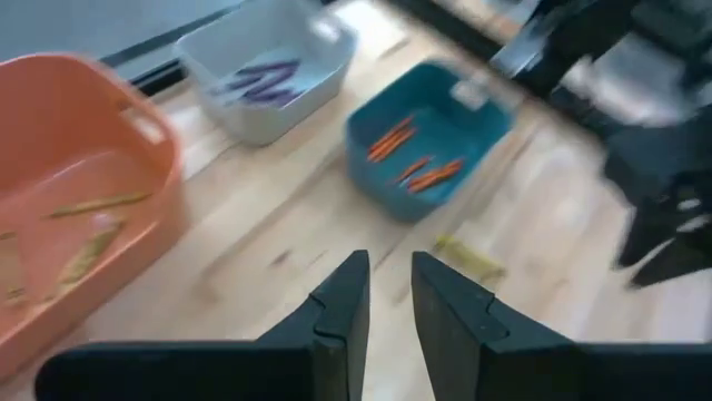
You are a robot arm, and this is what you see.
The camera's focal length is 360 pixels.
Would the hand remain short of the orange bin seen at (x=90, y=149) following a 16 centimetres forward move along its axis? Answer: Yes
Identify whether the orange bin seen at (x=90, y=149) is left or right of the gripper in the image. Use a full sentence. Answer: From the hand's current position, the orange bin seen at (x=90, y=149) is to the left.
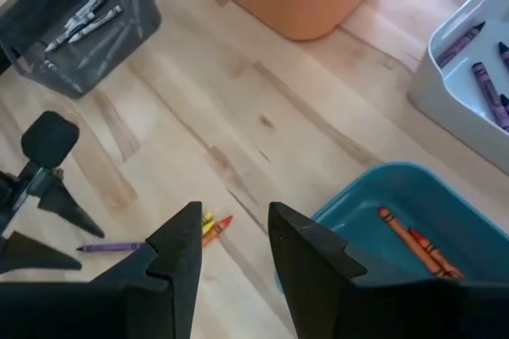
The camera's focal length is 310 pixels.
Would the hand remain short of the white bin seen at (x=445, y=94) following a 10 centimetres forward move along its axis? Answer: Yes
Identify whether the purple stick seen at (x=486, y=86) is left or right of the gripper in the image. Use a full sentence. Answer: From the hand's current position, the purple stick seen at (x=486, y=86) is to the right.
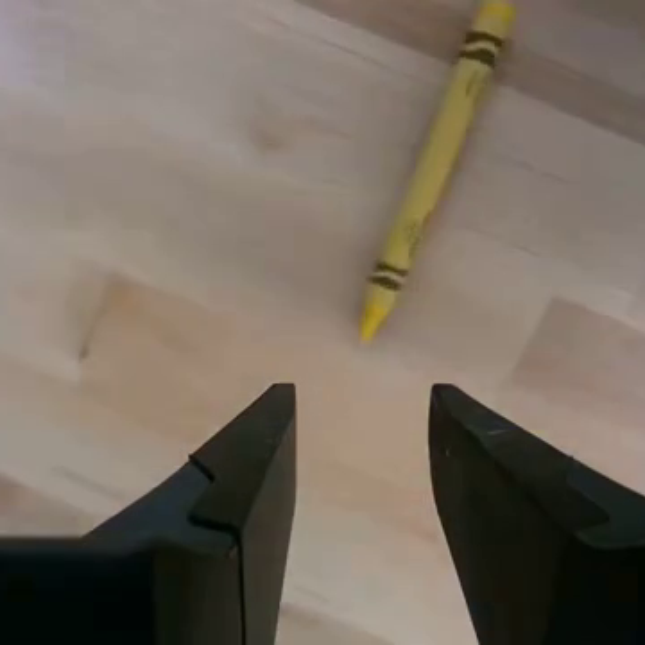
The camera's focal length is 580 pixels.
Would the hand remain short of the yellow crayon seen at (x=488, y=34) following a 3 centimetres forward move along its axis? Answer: Yes
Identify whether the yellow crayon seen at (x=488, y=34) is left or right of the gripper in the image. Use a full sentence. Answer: From the hand's current position, the yellow crayon seen at (x=488, y=34) is to the right.
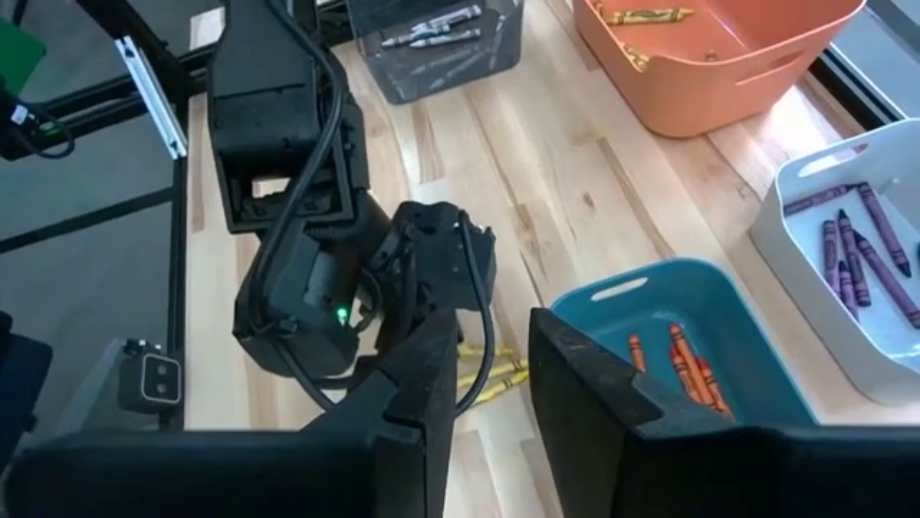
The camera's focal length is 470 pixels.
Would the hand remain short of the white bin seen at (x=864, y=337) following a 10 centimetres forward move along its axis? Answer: Yes
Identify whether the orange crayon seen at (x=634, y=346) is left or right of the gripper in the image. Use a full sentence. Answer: From the hand's current position, the orange crayon seen at (x=634, y=346) is to the right.
